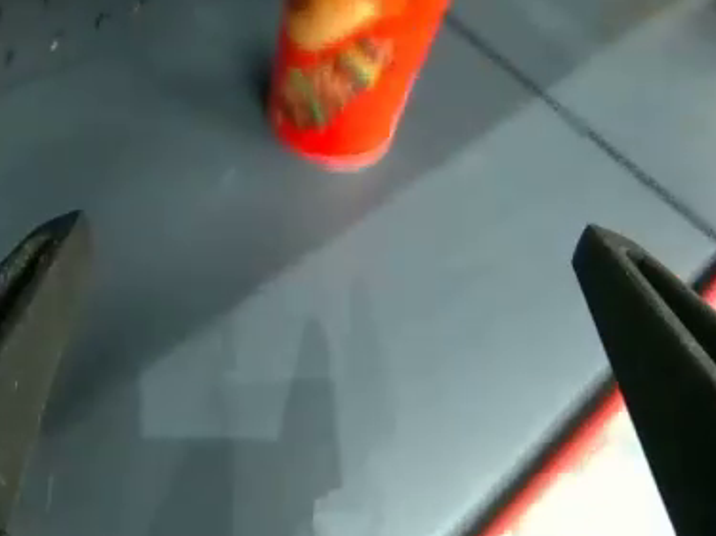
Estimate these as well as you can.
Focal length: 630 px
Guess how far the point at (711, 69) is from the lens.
40.1 cm.
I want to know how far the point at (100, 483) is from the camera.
21.1 cm.
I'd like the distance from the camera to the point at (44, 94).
28.1 cm.
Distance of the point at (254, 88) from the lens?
31.3 cm.
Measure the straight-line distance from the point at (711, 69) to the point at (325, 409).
32.4 cm.
